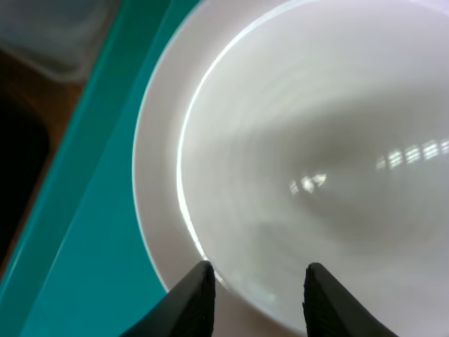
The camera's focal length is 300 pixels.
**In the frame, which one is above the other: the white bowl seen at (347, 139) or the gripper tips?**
the white bowl seen at (347, 139)

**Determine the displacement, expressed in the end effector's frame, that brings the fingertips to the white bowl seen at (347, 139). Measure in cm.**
3.7 to the right; 2.9 up; 5.0 forward

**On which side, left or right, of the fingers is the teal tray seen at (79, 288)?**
left

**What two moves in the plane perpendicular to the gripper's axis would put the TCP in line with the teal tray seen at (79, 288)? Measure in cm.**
10.5 to the left; 6.7 down

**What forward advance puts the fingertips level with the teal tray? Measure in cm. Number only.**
5.8

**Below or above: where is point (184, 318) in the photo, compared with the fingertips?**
below

